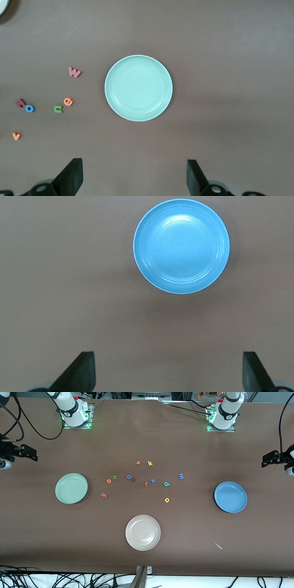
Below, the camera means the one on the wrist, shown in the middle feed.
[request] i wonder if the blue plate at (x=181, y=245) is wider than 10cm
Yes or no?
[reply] yes
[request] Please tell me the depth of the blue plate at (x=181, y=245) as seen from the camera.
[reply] about 0.534m
